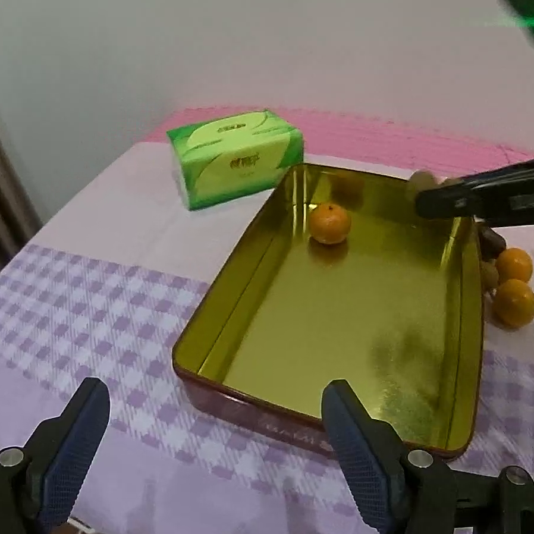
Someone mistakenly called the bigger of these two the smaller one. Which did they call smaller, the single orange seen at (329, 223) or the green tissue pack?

The green tissue pack.

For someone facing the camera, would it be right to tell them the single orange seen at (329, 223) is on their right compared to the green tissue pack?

No.

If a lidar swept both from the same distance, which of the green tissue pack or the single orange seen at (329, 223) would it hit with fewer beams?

The single orange.

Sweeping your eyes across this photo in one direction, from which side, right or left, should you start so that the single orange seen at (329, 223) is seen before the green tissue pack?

Right.

